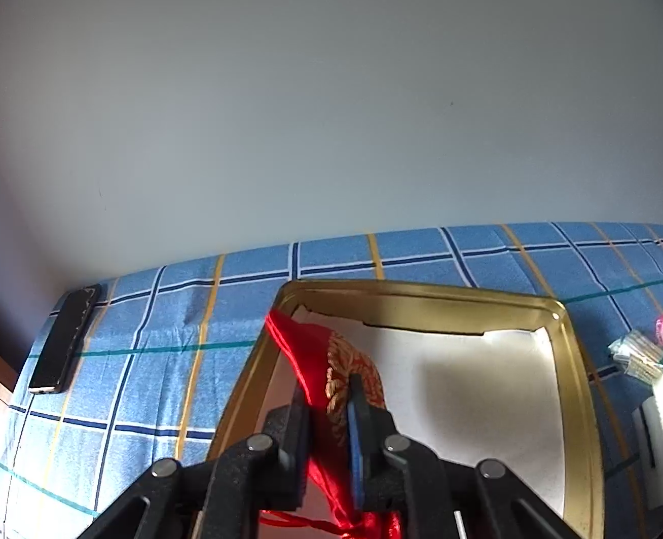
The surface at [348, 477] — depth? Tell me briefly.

The surface at [348, 477] appears at a camera distance of 8.8 cm.

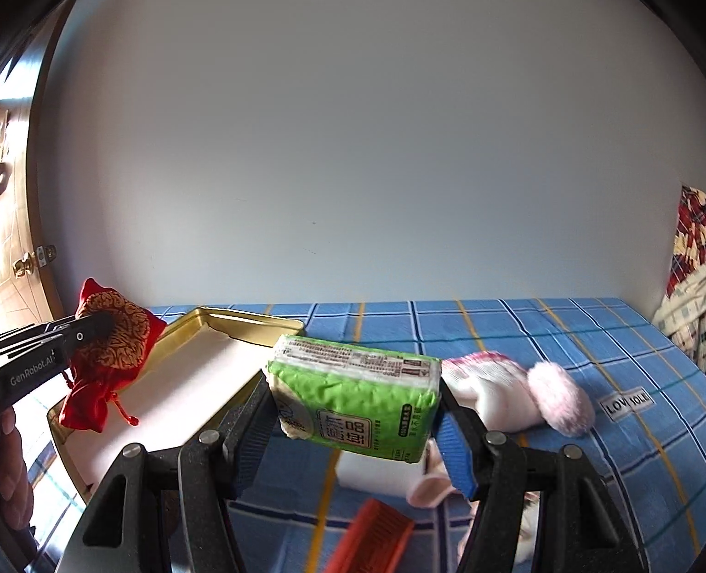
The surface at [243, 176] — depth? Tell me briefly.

The surface at [243, 176] appears at a camera distance of 41.5 cm.

